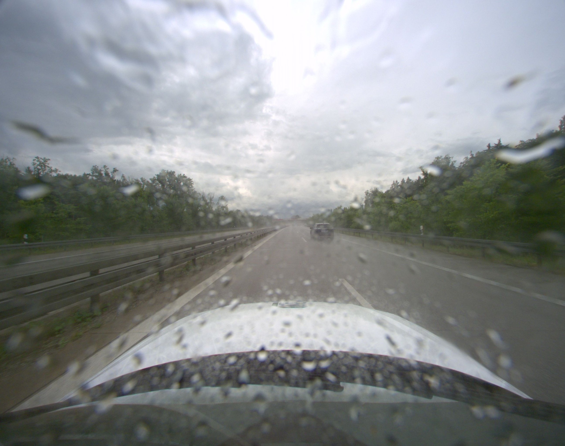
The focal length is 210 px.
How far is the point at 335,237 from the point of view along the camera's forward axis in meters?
16.5

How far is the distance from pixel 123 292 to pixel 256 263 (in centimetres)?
407

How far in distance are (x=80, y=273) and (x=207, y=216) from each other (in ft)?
160

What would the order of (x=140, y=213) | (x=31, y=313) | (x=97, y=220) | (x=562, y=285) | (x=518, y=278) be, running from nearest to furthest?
(x=31, y=313) → (x=562, y=285) → (x=518, y=278) → (x=97, y=220) → (x=140, y=213)

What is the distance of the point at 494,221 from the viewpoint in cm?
1140

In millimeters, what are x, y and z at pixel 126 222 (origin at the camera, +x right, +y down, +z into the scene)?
(-18714, 41, 24671)

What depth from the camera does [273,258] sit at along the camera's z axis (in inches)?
358

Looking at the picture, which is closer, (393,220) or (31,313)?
(31,313)

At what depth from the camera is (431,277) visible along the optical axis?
569cm

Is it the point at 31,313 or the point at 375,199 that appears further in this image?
the point at 375,199

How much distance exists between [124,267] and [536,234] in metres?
17.1

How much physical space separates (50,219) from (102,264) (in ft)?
69.7

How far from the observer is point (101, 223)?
70.8 ft

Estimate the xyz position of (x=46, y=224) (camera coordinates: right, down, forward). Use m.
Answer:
(-18.67, 0.22, 16.47)

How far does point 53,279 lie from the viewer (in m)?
3.12

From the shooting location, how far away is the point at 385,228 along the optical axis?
26.3 meters

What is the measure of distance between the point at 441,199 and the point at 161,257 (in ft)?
63.8

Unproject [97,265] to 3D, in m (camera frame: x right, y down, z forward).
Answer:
(-3.42, 0.78, 3.82)

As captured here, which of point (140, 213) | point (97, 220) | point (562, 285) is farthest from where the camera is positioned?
point (140, 213)

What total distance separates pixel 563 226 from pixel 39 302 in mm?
16818

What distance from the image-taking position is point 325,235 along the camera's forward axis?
54.5 feet

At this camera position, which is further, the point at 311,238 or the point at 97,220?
the point at 97,220

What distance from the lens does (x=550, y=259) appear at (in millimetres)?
8595
